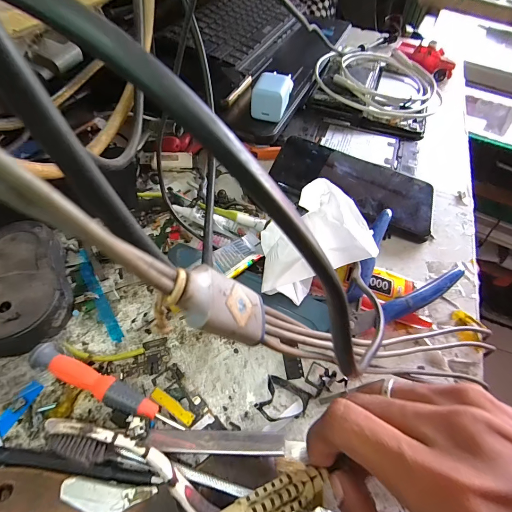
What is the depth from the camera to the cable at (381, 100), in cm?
41.0
